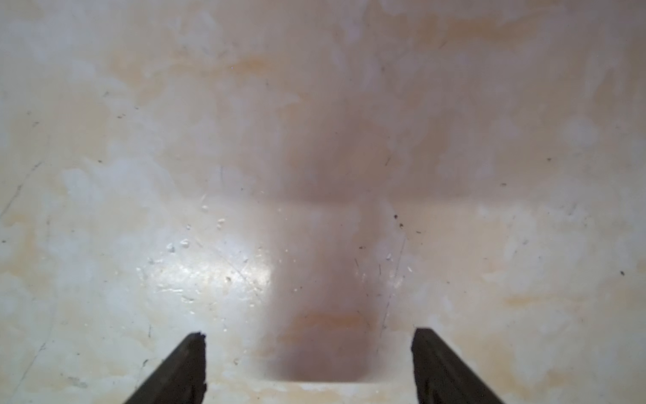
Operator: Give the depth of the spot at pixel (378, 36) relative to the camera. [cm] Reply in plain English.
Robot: Looking through the camera, the spot at pixel (378, 36) is about 12.7 centimetres away.
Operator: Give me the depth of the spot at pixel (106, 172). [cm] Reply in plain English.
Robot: The distance between the camera and the spot at pixel (106, 172) comes out to 13.7 centimetres.
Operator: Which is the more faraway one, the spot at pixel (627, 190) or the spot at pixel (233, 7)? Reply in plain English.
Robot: Depth comparison of the spot at pixel (627, 190) and the spot at pixel (233, 7): the farther is the spot at pixel (627, 190).
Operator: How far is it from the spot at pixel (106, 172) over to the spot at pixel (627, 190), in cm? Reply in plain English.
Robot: The estimated distance from the spot at pixel (627, 190) to the spot at pixel (106, 172) is 26.0 centimetres.
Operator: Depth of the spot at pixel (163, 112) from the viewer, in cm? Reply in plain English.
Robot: The camera is separated from the spot at pixel (163, 112) by 13.1 centimetres.
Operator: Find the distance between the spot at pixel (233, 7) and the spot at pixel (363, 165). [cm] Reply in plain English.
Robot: The spot at pixel (363, 165) lies at a distance from the spot at pixel (233, 7) of about 8.8 centimetres.
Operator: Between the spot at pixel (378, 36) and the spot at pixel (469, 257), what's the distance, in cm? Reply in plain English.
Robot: A string stretched from the spot at pixel (378, 36) to the spot at pixel (469, 257) would measure 11.3 centimetres.
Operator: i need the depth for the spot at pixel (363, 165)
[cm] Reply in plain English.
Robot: The photo places the spot at pixel (363, 165) at a depth of 14.2 centimetres.
